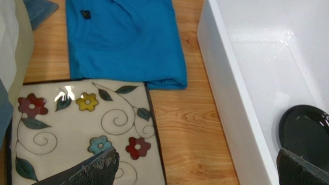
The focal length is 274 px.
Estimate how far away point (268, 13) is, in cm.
60.4
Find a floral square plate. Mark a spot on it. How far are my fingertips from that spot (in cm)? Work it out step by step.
Where the fingertips would meet: at (196, 155), depth ≈ 14.9 cm
Floral square plate: at (83, 133), depth ≈ 43.5 cm
Forward = object depth - fingertip depth = 43.5 - 14.9 = 28.6 cm
Right of the fingertips ≈ -18.2 cm
Down from the fingertips ≈ 0.2 cm
Straight-line distance = sqrt(forward^2 + right^2 + down^2) = sqrt(28.6^2 + (-18.2)^2 + 0.2^2) = 33.9 cm
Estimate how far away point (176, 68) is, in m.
0.52
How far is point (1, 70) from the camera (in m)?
0.32
